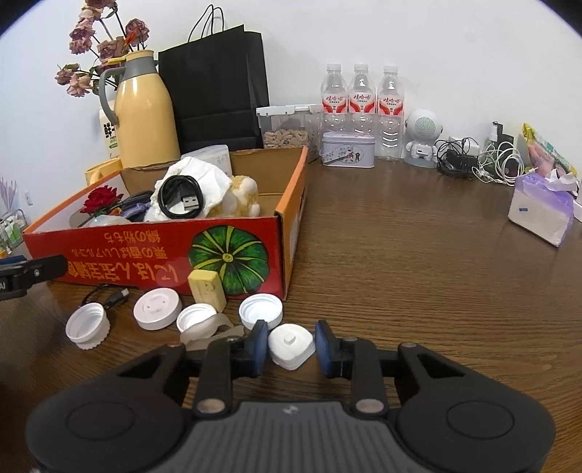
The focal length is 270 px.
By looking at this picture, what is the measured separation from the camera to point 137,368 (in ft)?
0.233

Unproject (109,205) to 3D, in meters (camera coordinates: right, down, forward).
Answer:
(-0.226, -0.072, 0.275)

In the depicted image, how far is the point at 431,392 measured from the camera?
0.057m

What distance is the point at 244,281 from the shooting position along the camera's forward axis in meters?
0.191

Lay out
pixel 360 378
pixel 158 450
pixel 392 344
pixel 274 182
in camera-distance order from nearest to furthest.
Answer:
pixel 158 450 < pixel 360 378 < pixel 392 344 < pixel 274 182

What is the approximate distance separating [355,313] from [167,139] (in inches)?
20.57

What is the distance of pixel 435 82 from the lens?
0.456 meters

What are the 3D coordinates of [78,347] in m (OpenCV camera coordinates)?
(-0.175, 0.069, 0.162)

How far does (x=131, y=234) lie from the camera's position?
0.581 feet

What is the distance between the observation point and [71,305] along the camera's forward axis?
0.670ft

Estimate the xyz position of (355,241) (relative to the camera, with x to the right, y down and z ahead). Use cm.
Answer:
(6.4, -2.2, 27.0)

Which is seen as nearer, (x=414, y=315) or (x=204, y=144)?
(x=414, y=315)

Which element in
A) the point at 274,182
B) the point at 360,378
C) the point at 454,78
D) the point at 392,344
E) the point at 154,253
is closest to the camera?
the point at 360,378

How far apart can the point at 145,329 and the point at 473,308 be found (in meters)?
0.255

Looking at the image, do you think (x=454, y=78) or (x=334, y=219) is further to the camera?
(x=454, y=78)

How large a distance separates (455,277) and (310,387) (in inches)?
6.43

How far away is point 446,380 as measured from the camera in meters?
0.061

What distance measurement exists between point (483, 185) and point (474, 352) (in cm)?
44.5

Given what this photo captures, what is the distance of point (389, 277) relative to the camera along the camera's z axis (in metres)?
0.220

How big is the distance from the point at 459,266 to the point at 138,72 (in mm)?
636

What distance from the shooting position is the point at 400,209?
0.331 metres

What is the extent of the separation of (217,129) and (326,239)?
0.432m
